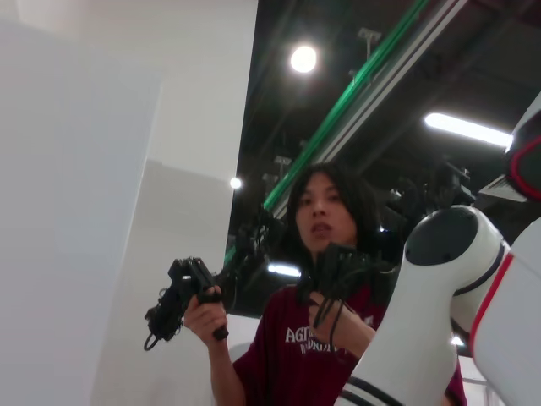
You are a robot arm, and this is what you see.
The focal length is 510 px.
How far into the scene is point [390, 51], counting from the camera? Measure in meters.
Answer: About 3.516 meters
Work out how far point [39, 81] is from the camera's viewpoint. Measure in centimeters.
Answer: About 88.6 centimeters
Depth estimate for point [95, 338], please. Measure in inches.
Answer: About 29.3 inches
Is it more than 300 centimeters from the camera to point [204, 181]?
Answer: Nope
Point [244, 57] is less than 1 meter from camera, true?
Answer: Nope
